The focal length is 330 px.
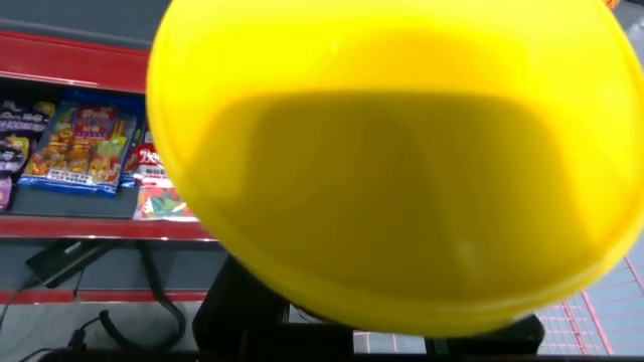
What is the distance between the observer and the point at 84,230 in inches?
24.75

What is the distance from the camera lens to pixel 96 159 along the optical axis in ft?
2.101

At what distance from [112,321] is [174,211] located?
0.531m

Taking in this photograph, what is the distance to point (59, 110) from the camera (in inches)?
26.53

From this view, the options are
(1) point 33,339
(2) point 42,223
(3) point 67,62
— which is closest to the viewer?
(3) point 67,62

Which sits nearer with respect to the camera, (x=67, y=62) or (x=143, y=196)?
(x=67, y=62)

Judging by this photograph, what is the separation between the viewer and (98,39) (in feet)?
0.980

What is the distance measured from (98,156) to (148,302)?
1.592ft

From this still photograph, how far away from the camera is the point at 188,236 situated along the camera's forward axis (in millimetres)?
676

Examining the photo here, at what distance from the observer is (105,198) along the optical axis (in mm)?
632

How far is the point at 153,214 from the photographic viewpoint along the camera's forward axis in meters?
0.639

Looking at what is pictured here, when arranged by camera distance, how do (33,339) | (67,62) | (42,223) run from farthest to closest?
(33,339)
(42,223)
(67,62)

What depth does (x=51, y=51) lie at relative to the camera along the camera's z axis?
0.284 meters

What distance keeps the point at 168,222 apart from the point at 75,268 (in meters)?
0.496

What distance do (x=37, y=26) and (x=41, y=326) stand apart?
94.6 centimetres

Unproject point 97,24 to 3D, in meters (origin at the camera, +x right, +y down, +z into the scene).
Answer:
(-0.210, -0.151, 0.307)

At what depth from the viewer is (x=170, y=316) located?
960 millimetres

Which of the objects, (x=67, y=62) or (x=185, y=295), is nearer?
(x=67, y=62)

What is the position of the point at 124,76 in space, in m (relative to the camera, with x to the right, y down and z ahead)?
(-0.182, -0.100, 0.303)

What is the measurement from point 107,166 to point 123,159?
31 mm

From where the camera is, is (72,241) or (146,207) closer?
(146,207)

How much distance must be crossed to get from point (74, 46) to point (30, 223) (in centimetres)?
48.4

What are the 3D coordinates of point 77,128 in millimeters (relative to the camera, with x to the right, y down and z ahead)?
(-488, -113, 659)
